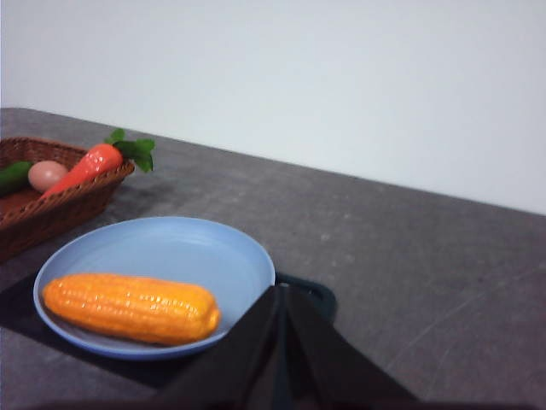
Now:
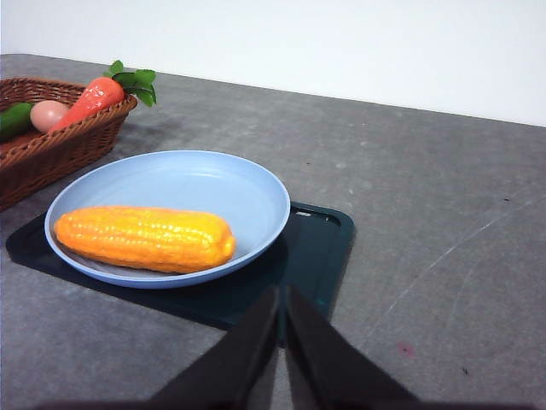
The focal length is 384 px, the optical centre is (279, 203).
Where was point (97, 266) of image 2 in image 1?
[82, 333]
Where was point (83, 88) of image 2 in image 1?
[82, 151]
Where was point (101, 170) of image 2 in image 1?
[94, 234]
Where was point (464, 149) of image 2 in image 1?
[441, 227]
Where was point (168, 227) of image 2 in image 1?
[156, 299]
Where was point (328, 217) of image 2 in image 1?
[311, 290]
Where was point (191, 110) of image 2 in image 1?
[184, 174]
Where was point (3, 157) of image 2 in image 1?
[1, 219]
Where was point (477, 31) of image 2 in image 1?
[452, 119]
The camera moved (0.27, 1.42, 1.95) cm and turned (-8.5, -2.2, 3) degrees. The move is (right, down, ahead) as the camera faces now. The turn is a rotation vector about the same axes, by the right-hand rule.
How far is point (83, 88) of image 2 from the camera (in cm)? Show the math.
Match in image 1: (82, 151)
Lens distortion: small
Without the rotation = (82, 151) rotated by (8.5, 2.2, -3) degrees = (91, 103)
Parallax in y = 103 - 88 = 15 px
Pixels from centre = 103 - 203 = -100 px
Depth = (focal length * move down - pixels from centre * move ahead) / parallax = (384 * 1.42 - (-100) * 1.95) / 15 = (545.28 - (-195)) / 15 = 740.28 / 15 = 49.4 cm
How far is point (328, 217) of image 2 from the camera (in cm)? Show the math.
Match in image 1: (311, 290)
Lens distortion: small
Without the rotation = (311, 290) rotated by (8.5, 2.2, -3) degrees = (328, 230)
Parallax in y = 230 - 217 = 13 px
Pixels from centre = 230 - 203 = 27 px
Depth = (focal length * move down - pixels from centre * move ahead) / parallax = (384 * 1.42 - 27 * 1.95) / 13 = (545.28 - 52.65) / 13 = 492.63 / 13 = 37.9 cm
